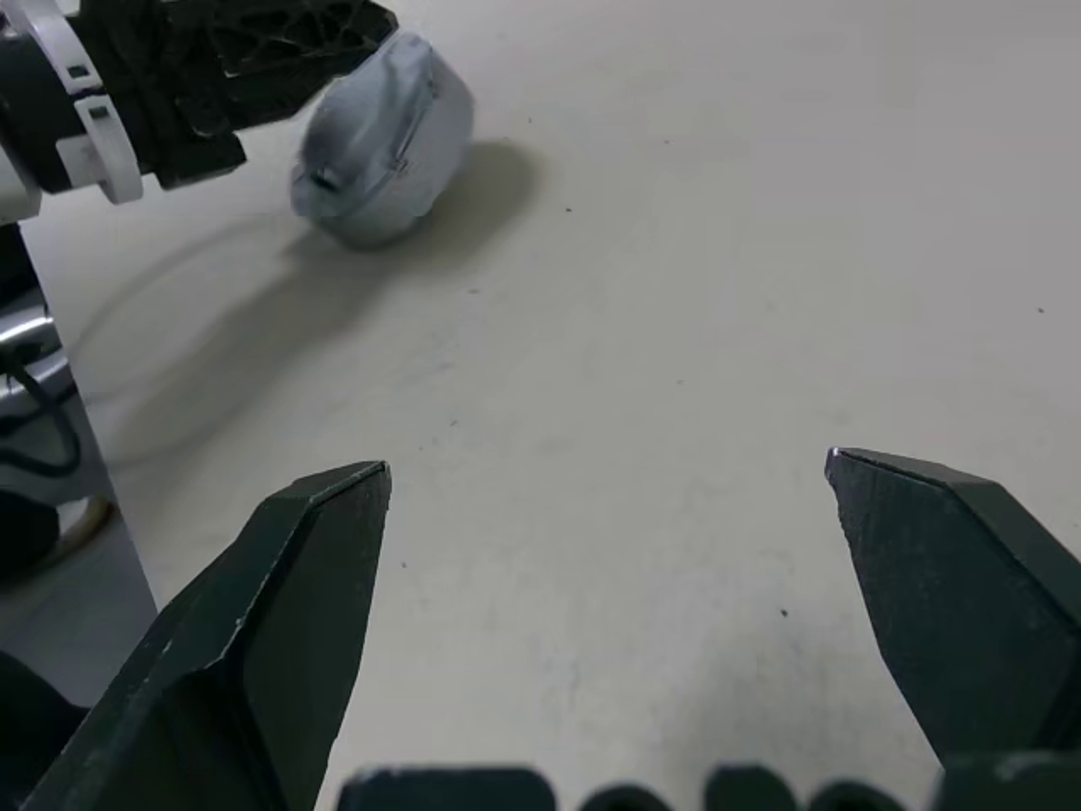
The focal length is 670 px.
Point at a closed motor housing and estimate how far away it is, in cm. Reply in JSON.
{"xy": [375, 137], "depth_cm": 24.9}
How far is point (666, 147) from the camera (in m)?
0.270
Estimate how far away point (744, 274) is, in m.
0.214
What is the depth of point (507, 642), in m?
0.161
